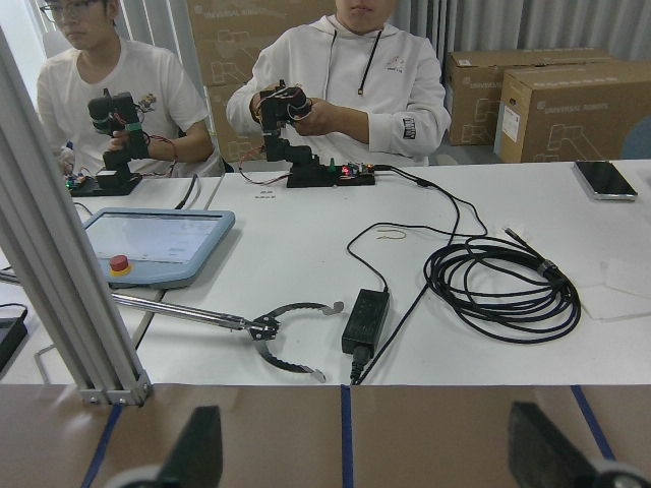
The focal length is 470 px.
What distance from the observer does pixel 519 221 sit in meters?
0.880

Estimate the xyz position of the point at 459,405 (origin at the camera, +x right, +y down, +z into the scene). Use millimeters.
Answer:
(129, 166, 475)

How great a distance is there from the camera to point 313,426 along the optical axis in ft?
1.527

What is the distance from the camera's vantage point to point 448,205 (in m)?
0.941

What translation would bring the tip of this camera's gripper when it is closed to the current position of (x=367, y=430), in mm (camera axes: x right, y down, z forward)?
(25, 124, 298)

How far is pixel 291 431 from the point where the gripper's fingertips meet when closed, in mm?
331

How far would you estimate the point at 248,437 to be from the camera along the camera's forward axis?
0.459 meters

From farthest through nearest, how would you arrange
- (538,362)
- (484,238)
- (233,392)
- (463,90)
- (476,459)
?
(463,90)
(484,238)
(538,362)
(233,392)
(476,459)

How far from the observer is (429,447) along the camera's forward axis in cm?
44.0

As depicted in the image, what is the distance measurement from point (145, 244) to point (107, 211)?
0.172m

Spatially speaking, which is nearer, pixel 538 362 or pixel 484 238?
pixel 538 362

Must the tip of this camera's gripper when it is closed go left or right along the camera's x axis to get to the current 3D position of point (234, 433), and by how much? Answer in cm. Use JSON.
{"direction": "left", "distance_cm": 10.6}

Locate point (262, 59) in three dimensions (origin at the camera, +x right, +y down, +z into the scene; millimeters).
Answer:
(-199, -530, 1371)

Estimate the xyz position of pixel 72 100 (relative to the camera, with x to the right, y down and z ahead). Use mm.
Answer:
(-745, -407, 1352)

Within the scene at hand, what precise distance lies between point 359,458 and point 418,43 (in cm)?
118.5

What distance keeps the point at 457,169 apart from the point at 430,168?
0.059 meters

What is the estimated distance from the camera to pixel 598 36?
2.976 m

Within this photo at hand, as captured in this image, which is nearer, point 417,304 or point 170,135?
point 417,304

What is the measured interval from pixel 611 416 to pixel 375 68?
42.00 inches

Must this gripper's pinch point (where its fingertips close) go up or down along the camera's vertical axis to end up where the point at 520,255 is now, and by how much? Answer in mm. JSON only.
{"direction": "up", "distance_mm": 36}

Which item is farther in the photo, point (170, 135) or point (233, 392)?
point (170, 135)

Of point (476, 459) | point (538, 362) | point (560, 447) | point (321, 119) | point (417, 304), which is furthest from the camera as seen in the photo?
point (321, 119)

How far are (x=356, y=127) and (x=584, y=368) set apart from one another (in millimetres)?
811

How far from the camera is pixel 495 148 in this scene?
281.2 cm

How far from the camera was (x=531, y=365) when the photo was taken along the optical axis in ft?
1.986

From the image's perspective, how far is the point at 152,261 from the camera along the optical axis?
0.786 m

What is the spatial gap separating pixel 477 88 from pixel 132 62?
2008mm
